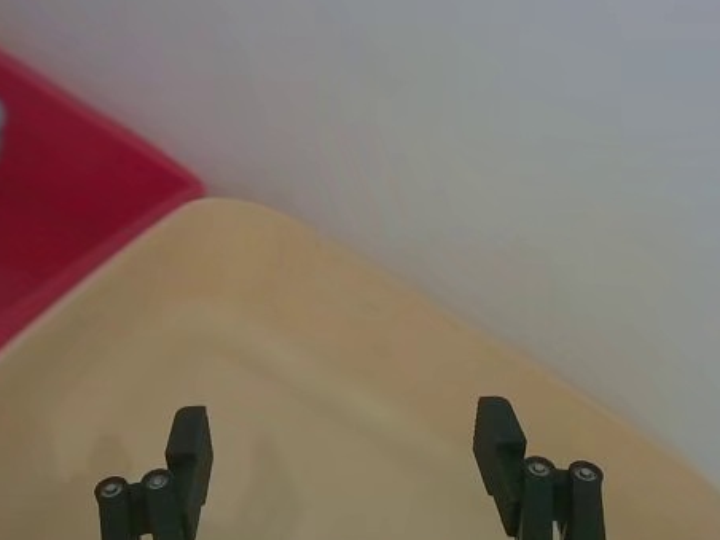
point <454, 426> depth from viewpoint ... 35.2 cm
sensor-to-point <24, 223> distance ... 32.4 cm
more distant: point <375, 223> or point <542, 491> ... Point <375, 223>
